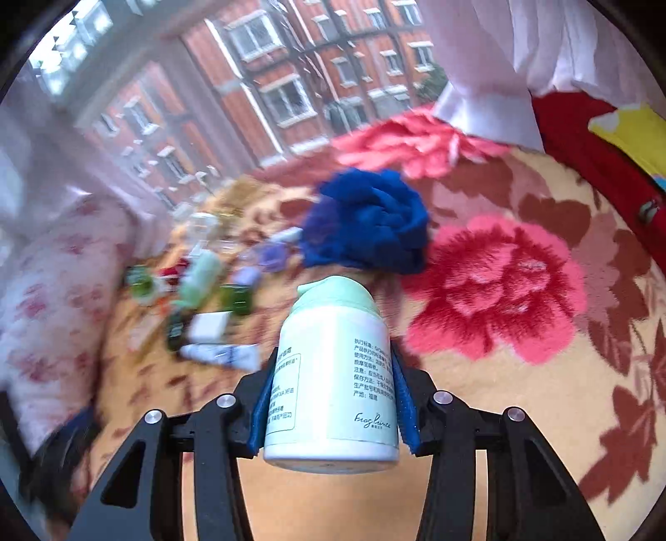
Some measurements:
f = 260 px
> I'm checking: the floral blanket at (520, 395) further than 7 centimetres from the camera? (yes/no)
yes
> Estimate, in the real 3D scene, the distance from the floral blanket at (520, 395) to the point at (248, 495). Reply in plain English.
The straight-line distance between the floral blanket at (520, 395) and the point at (248, 495) is 24.6 centimetres.
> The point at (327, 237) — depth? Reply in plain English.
Measured from the camera, the point at (327, 237) is 27.8 centimetres away.
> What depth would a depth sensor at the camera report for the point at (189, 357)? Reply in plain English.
From the viewpoint of this photo, the point at (189, 357) is 28.3 centimetres away.
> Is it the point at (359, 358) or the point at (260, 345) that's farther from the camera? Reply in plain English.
Comparing the point at (260, 345) and the point at (359, 358), the more distant object is the point at (260, 345).
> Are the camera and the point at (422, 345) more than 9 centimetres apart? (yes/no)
yes
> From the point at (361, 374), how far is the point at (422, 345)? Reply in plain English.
From the point at (361, 374) to the point at (422, 345) it is 14.4 centimetres.
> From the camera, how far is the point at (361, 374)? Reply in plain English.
The distance from the camera to the point at (361, 374) comes out to 8.2 centimetres.
